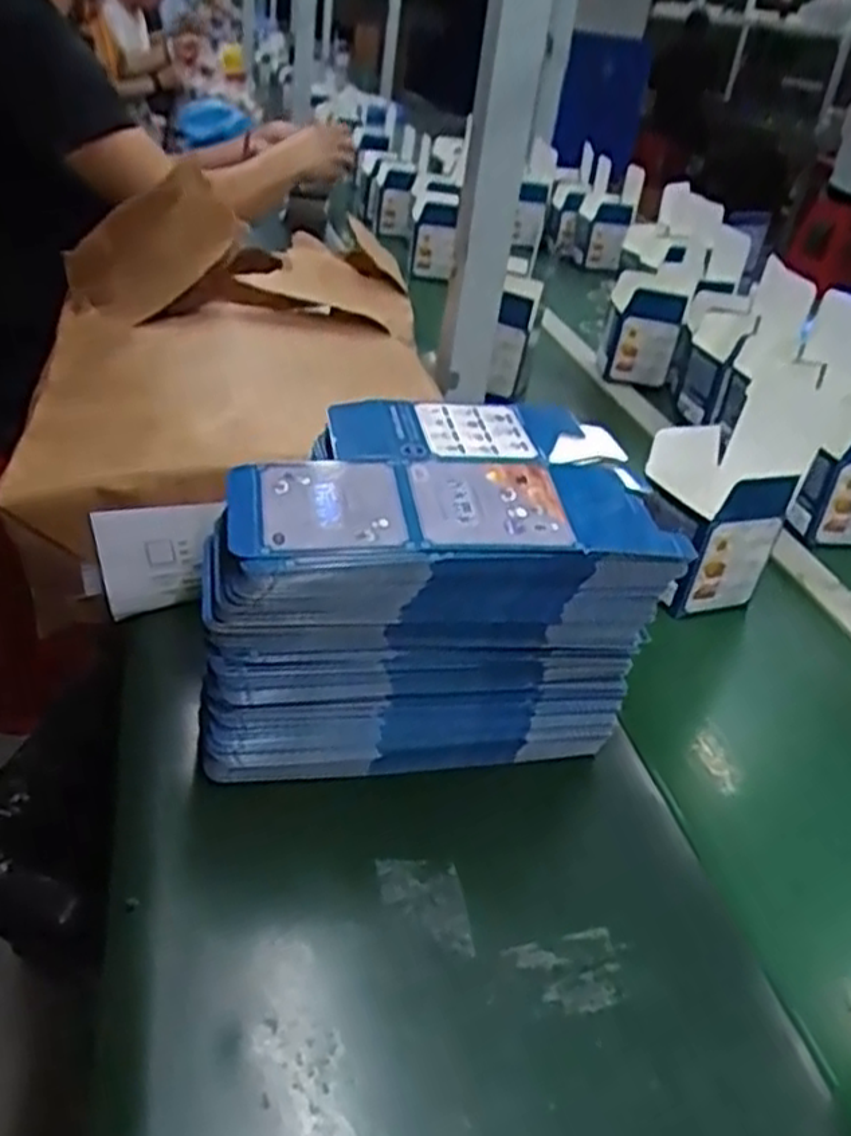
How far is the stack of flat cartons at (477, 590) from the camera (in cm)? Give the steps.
Endpoints: (201, 566), (688, 566)
Physical span ~ 30.0 cm
Span in the image = 688 - 201 = 487 px
Focal length ~ 910 px
Depth = focal length * physical span / span in the image = 910 * 30.0 / 487 = 56.1 cm
